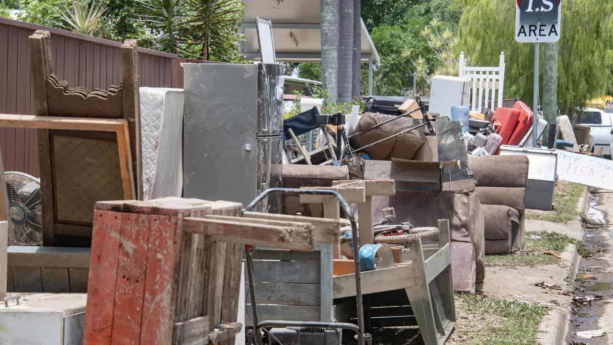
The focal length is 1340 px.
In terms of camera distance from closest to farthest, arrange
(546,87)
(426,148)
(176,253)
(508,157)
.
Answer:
1. (176,253)
2. (426,148)
3. (508,157)
4. (546,87)

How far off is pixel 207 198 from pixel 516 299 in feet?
12.1

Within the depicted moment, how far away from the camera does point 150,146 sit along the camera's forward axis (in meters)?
10.3

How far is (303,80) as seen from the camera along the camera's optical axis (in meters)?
55.3

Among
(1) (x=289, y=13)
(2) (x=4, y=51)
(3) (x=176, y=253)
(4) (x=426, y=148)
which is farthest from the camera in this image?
(1) (x=289, y=13)

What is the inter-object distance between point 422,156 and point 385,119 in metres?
0.76

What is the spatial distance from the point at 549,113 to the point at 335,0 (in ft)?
31.7

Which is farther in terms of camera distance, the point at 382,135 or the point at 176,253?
the point at 382,135

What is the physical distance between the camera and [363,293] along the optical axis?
30.5 ft

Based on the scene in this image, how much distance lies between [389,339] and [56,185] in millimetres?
4196

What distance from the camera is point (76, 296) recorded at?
21.1 feet

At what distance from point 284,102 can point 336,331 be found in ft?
71.1

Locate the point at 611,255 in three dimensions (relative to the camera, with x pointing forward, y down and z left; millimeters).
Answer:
(19484, 1208, -4432)

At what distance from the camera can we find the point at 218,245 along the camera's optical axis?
17.9ft

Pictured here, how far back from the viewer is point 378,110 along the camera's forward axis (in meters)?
25.3

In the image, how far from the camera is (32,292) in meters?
6.80

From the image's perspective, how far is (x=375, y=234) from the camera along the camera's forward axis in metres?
11.0

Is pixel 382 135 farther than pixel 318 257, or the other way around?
pixel 382 135

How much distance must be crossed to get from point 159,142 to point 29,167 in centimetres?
135

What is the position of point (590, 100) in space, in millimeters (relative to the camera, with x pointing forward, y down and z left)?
(50625, -2723, -10720)

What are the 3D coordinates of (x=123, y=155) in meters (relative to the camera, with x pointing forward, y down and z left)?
(6.95, -0.09, 0.95)

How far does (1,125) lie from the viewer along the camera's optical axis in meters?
7.10
